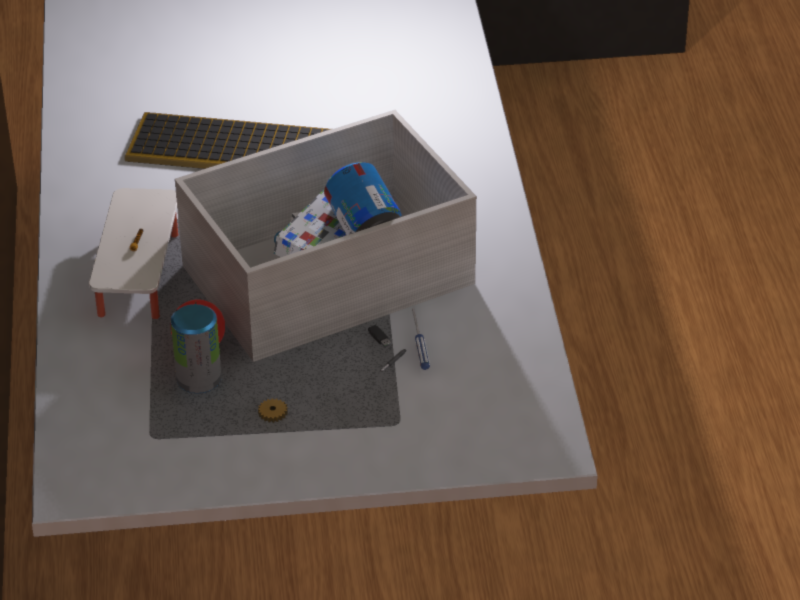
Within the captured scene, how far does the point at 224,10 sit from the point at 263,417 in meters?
1.106

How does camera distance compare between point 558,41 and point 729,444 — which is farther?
point 558,41

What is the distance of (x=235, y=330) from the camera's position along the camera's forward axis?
10.919 feet

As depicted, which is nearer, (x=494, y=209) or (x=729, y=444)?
(x=494, y=209)

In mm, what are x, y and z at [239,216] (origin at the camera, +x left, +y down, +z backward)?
(251, -130, -3459)

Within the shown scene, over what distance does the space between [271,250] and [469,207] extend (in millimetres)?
355

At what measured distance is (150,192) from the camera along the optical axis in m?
3.501

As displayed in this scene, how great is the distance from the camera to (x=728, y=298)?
4.336 m

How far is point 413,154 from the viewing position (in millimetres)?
3468

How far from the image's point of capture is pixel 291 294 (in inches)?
128.14

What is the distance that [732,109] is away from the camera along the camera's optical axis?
15.848ft

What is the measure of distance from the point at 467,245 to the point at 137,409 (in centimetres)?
56.3

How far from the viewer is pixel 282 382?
3261 millimetres

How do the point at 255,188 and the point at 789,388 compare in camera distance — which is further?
the point at 789,388

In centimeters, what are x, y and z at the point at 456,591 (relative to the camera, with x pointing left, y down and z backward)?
(-9.6, 49.3, -374.9)

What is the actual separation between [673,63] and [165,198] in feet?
5.960

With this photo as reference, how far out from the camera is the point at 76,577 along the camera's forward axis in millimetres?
3782
